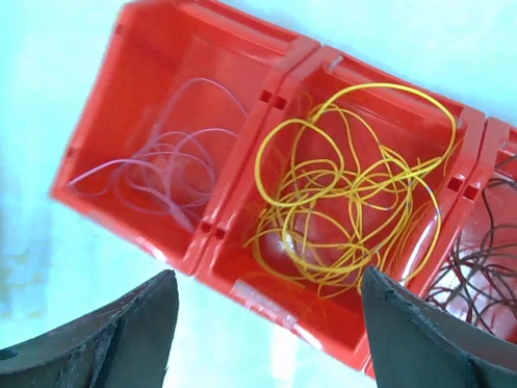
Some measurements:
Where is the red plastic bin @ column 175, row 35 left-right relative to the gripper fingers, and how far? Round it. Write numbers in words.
Left by eight centimetres.
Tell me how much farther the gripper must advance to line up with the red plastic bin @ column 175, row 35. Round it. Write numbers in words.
Twenty-three centimetres.
